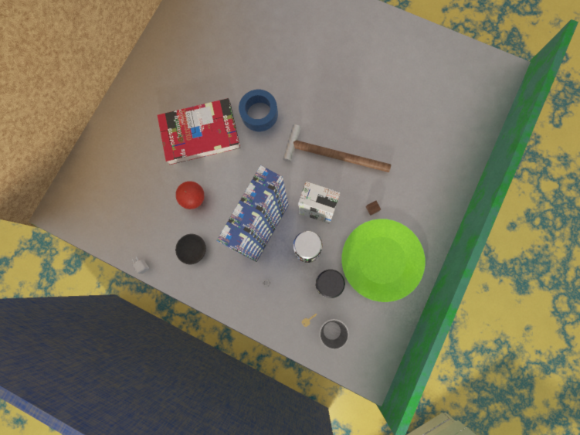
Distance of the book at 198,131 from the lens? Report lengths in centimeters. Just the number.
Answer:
118.0
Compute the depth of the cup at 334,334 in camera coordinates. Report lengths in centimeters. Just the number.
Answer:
109.0
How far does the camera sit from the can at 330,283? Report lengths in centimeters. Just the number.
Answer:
101.0
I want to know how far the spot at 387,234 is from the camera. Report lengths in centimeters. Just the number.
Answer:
113.0
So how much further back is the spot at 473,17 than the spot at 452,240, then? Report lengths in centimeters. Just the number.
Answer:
105.6
